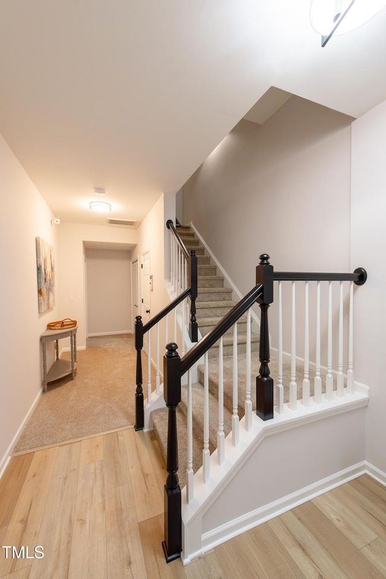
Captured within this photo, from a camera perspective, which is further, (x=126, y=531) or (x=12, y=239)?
(x=12, y=239)

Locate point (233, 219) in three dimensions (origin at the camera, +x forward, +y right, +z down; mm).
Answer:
(3672, 612, -1063)

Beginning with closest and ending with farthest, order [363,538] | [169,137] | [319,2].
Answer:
[319,2] < [363,538] < [169,137]

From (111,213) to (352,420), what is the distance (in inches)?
169

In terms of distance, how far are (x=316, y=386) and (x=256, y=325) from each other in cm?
151

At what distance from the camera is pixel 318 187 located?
222cm

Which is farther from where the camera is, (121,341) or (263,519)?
(121,341)

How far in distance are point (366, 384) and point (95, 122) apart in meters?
2.87

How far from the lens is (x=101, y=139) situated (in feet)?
6.95

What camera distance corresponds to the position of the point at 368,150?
175 cm

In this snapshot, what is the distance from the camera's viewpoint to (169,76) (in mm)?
1486

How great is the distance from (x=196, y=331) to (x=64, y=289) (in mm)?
3420

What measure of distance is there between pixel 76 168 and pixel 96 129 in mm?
833

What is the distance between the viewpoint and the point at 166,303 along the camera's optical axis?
332 centimetres

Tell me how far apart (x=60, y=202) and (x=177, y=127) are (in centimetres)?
255

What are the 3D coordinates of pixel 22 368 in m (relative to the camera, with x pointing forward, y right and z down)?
(2.40, -1.70, 0.79)

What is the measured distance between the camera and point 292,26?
1180mm

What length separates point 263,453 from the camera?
141cm

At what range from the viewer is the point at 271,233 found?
9.36 ft

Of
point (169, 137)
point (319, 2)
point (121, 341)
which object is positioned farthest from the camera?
point (121, 341)

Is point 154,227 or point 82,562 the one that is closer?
point 82,562

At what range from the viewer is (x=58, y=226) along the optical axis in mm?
4688

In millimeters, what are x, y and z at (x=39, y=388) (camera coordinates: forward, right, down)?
(3012, -1921, 1241)
